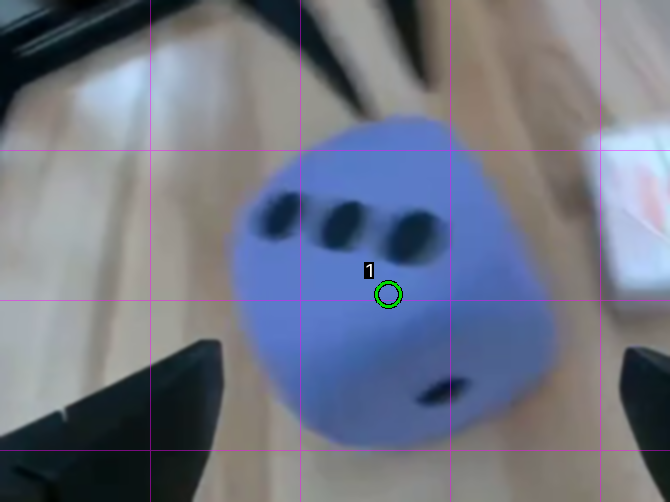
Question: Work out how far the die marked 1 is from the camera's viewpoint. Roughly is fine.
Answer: Approx. 6 in

